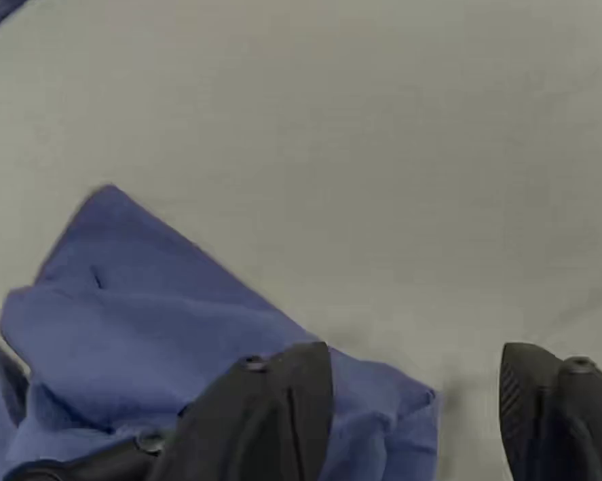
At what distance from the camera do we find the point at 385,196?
219mm

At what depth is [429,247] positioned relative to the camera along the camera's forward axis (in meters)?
0.194

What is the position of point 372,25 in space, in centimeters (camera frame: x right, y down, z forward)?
(6.2, -21.1, 33.5)

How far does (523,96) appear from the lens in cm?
23.9

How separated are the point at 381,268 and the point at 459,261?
0.040 meters

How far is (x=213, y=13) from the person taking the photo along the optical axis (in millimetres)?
425

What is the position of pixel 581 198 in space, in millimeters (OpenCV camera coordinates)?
(164, -21, 184)

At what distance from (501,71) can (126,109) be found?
33.7 cm

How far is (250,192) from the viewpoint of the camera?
0.243m

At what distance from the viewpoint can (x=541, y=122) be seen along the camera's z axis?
22.2cm

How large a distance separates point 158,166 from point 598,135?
321mm

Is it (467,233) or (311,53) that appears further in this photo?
(311,53)

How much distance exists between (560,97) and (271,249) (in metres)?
0.240

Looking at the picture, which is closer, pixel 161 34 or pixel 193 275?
pixel 193 275

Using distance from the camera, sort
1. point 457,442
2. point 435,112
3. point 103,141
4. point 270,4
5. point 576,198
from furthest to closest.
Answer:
point 270,4 > point 103,141 > point 435,112 > point 576,198 > point 457,442

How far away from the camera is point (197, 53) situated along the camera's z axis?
0.368 m

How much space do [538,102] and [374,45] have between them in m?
0.157

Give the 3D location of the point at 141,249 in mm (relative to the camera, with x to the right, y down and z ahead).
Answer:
(-90, 7, 210)

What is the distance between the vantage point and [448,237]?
0.638 feet

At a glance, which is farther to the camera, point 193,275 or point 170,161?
point 170,161

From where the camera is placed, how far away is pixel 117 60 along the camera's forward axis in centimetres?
40.6

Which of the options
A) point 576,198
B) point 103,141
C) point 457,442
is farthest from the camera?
point 103,141

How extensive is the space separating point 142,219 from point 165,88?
0.513 ft
